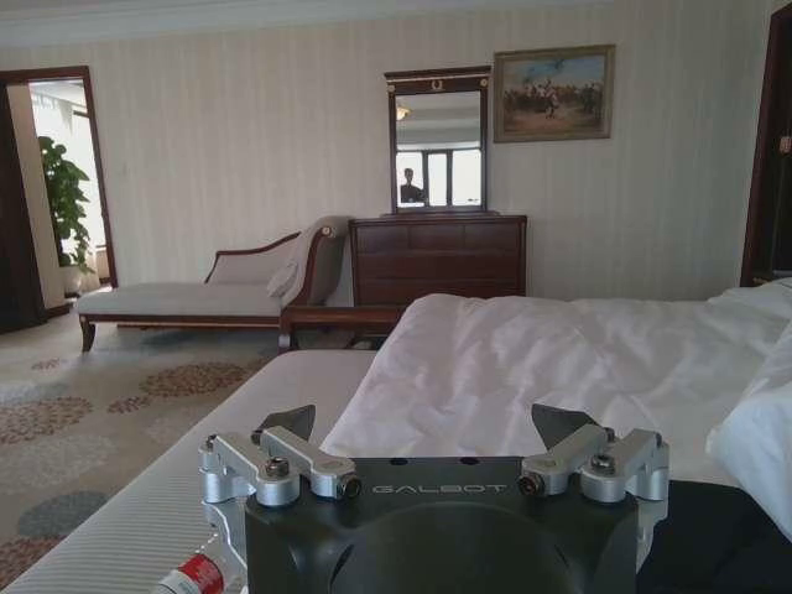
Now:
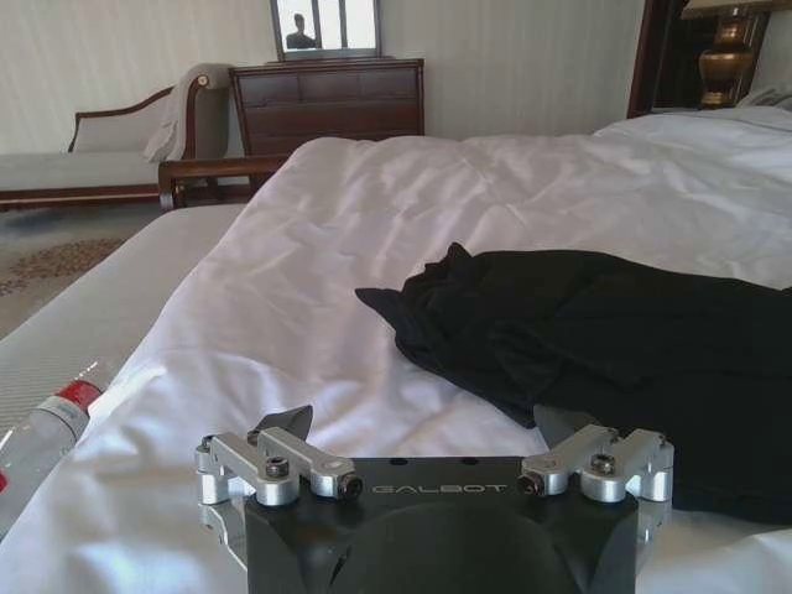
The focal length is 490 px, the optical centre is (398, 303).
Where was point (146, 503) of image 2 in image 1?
out of view
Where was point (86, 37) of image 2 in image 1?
[236, 193]
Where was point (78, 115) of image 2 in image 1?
[218, 253]
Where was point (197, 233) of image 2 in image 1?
[310, 380]
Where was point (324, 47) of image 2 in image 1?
[432, 201]
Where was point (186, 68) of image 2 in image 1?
[313, 219]
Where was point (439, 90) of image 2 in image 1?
[541, 242]
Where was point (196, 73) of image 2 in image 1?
[321, 224]
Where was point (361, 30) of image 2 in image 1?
[467, 184]
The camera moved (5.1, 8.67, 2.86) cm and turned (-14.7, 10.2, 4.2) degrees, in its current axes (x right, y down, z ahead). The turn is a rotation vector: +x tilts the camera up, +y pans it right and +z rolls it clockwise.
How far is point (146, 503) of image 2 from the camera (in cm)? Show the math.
In image 1: out of view, so can't triangulate
Depth: about 28.1 cm
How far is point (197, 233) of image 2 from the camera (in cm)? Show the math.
In image 1: (310, 380)
Lens distortion: small
Corrected for the turn = (310, 380) rotated by (14.7, -10.2, -4.2) degrees = (218, 264)
Shift in y = 264 - 233 = 31 px
Pixels from centre = 264 - 303 = -39 px
Depth = (focal length * move down - pixels from centre * move ahead) / shift = (490 * 8.67 - (-39) * 2.86) / 31 = (4248.3 - (-111.54)) / 31 = 4359.84 / 31 = 140.6 cm
